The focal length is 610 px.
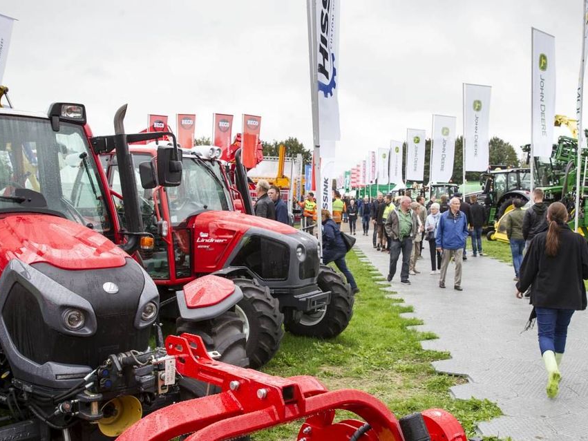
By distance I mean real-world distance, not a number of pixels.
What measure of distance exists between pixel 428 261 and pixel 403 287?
18.6 ft

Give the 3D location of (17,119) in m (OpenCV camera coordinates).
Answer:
(-1.91, -0.70, 4.27)

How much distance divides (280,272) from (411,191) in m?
28.5

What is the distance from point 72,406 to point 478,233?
17.3 metres

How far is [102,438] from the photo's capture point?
138 inches

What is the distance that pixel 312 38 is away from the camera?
9253mm

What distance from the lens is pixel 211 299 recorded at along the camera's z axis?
464cm

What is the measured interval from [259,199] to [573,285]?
21.7 feet

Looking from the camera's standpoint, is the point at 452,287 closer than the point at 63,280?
No

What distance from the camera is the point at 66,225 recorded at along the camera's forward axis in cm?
399

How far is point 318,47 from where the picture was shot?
927 cm

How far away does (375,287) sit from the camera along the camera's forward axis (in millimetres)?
12620

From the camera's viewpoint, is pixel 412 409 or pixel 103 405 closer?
pixel 103 405

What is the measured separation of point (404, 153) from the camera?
7439 centimetres

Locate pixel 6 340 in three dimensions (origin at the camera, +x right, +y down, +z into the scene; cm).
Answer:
(-158, 66, 339)

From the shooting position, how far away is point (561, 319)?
232 inches

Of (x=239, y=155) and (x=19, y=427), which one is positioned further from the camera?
(x=239, y=155)

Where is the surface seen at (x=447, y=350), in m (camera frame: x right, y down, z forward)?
(1.84, 1.56, 7.26)

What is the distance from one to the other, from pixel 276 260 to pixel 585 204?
1384 cm

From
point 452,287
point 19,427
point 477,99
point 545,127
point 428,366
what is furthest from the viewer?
point 477,99

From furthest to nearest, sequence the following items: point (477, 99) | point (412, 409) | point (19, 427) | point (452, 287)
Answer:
point (477, 99)
point (452, 287)
point (412, 409)
point (19, 427)

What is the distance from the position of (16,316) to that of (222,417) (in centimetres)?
154

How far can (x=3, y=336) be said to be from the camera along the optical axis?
3.40 m
